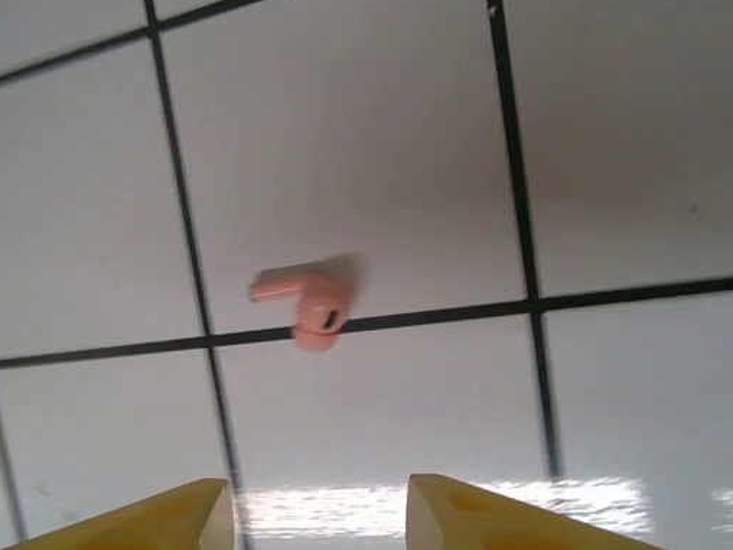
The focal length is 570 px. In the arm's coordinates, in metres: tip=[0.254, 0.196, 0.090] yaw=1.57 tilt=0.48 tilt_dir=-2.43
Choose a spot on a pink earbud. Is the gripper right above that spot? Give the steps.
Pink earbud: at (325, 303)
Spot straight below the gripper: (404, 384)
Gap right in the picture ≈ -0.021 m
Gap up in the picture ≈ 0.024 m
Picture right, in the arm's axes = (cos(yaw), sin(yaw)) = (cos(1.57), sin(1.57)) = (0.001, 1.000)
Picture up, in the arm's axes = (-sin(yaw), cos(yaw)) = (-1.000, 0.001)
Move = gap right · picture right + gap up · picture up = -0.021 · (0.001, 1.000) + 0.024 · (-1.000, 0.001) = (-0.024, -0.021) m
Target = tip + move = (0.254, 0.196) + (-0.024, -0.021) = (0.230, 0.175) m
Distance to move = √((-0.024)² + (-0.021)²) = 0.032 m
Lined up (within 0.02 m)? 0.032 ≥ 0.02, so no
